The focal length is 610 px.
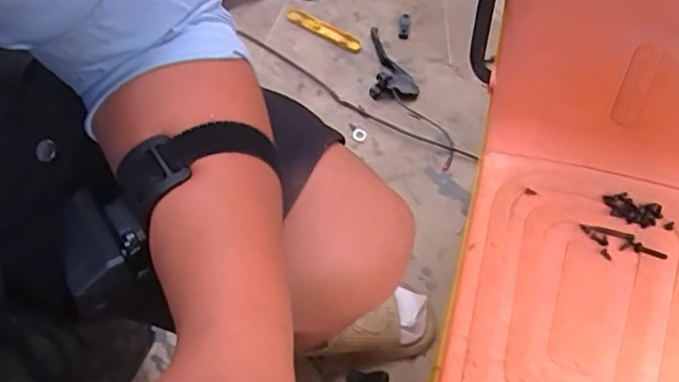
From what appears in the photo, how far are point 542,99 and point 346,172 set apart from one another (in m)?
0.388

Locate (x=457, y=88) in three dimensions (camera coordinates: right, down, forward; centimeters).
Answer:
(20.0, -17.4, 104.2)

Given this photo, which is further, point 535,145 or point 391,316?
point 391,316

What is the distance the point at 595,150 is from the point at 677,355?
232mm

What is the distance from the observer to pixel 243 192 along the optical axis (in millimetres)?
298

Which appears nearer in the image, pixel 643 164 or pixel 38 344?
pixel 38 344

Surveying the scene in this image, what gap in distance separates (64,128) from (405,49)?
0.748 metres

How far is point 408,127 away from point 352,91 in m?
0.111

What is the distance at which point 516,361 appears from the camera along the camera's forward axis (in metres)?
0.622

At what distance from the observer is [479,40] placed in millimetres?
702

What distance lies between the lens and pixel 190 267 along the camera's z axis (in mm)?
268

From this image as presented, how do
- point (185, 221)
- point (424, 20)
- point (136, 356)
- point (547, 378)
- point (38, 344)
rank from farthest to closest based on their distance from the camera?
point (424, 20), point (136, 356), point (547, 378), point (38, 344), point (185, 221)

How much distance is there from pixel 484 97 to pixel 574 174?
342 mm

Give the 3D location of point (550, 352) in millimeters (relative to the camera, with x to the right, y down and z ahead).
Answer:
(213, 163, 621)

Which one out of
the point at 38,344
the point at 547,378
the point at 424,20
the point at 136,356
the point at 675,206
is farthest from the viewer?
the point at 424,20

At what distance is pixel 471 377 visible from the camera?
619 millimetres

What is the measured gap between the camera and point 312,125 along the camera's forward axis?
1.422 ft

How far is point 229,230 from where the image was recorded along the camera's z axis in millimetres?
276

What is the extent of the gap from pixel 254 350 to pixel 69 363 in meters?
0.225

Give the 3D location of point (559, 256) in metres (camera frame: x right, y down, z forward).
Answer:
(0.242, 0.072, 0.676)

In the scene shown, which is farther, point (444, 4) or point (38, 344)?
point (444, 4)

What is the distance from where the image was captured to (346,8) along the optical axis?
1.073 metres

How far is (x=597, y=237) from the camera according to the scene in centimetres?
67.7
